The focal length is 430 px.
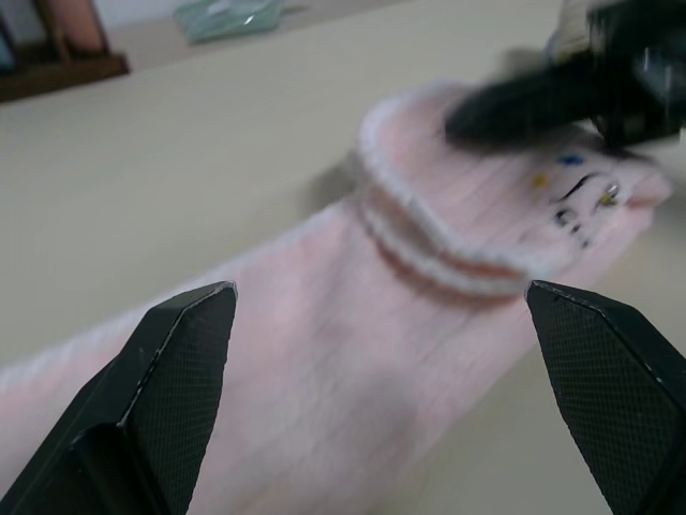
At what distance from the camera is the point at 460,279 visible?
16.5 cm

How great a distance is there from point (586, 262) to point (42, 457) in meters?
0.18

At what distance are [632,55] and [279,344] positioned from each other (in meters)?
0.18

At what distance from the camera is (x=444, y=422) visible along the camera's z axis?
0.14 meters

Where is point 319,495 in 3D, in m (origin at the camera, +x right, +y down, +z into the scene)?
(-0.007, 0.068, 0.122)

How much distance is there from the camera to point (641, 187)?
0.18m

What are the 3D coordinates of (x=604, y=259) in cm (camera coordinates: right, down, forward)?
(10.8, 0.0, 17.5)

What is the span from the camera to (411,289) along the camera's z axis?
172 millimetres

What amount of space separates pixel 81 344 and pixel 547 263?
17.7cm

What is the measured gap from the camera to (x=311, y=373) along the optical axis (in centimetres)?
14.9

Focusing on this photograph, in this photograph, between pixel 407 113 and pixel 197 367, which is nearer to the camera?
pixel 197 367

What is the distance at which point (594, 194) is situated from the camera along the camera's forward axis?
17.7 centimetres

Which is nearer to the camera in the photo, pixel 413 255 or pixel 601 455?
pixel 601 455

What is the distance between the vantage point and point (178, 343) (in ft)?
0.23

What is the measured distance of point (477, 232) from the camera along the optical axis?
0.17 m

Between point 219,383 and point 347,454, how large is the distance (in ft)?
0.19

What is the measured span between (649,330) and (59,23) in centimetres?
49.7

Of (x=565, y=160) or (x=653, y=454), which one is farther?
(x=565, y=160)

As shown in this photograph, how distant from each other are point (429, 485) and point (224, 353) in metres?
0.07

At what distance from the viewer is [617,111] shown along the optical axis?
177 mm

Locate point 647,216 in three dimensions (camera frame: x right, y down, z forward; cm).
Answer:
(13.5, -1.9, 18.7)
